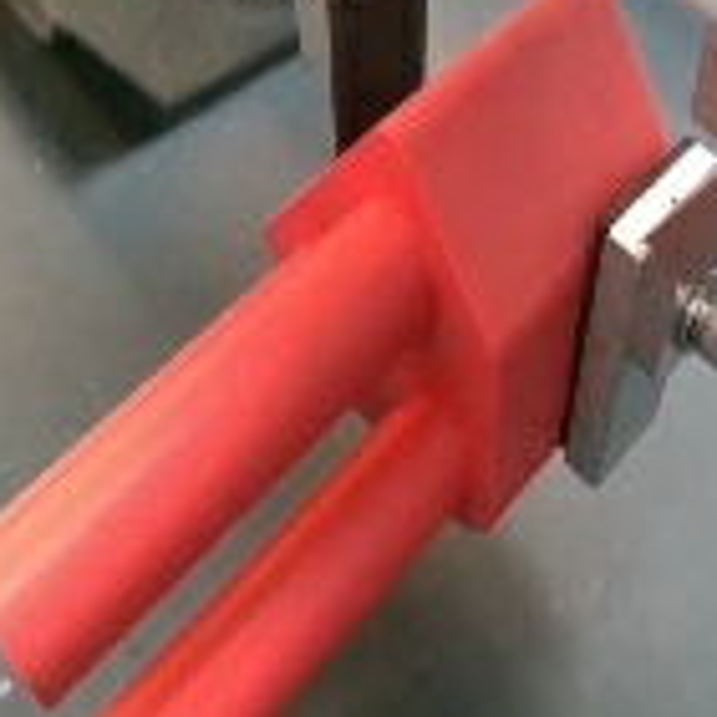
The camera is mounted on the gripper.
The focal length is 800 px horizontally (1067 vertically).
Comparing the spot at (226,704) and the spot at (251,526), the smaller distance from the camera belongs to the spot at (226,704).
Comparing the spot at (94,495) with the spot at (668,434), the nearer to the camera is the spot at (94,495).
By my estimate, the spot at (597,124) is 12 centimetres from the camera.
Given the spot at (205,444) and the spot at (7,109), the farther one from the lens is the spot at (7,109).
The spot at (251,526) and the spot at (668,434) sit about 10 centimetres from each other.
The vector from the spot at (7,109) to the spot at (597,124) has a length of 20 centimetres.
